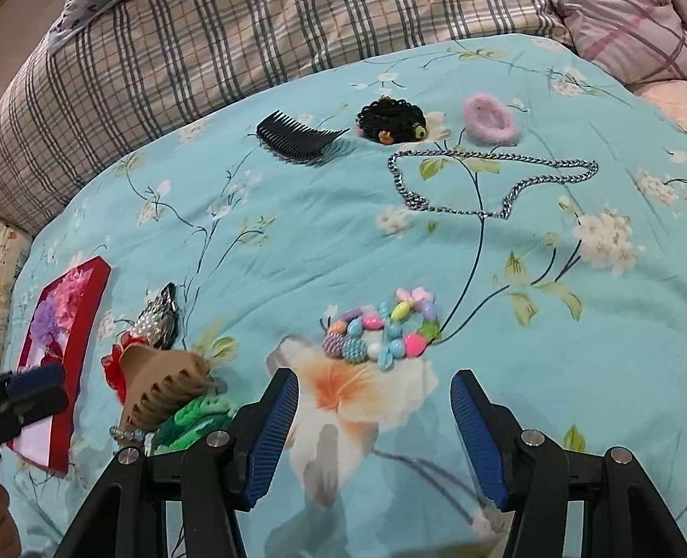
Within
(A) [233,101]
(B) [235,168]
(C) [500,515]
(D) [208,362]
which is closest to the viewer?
(C) [500,515]

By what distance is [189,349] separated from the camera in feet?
0.770

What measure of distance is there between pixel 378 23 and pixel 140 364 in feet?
1.786

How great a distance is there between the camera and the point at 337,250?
8.87 inches

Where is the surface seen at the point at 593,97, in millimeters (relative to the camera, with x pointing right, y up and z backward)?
(271, 210, -237)

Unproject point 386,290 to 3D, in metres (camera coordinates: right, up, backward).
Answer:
(0.026, -0.007, -0.192)

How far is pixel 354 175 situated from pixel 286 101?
0.736 feet

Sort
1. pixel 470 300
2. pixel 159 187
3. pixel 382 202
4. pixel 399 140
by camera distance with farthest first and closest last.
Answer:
pixel 159 187, pixel 399 140, pixel 382 202, pixel 470 300

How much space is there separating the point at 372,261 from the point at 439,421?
111mm

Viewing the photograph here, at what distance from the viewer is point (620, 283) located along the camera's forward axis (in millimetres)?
135

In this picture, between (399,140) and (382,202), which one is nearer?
(382,202)

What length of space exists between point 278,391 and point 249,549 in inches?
3.92

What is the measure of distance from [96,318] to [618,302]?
509mm

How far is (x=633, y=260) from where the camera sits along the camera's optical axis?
0.451 ft

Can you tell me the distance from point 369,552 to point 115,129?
0.667m

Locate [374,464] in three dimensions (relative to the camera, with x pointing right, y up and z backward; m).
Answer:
(0.012, -0.080, -0.123)

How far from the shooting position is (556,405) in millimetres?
112

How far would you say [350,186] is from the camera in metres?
0.259

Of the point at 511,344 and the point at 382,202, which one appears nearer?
the point at 511,344

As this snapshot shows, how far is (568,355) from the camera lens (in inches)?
5.03

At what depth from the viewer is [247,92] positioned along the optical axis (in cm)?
45.3

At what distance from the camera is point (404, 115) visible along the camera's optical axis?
27.3 centimetres

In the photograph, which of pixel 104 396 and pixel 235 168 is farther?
pixel 235 168
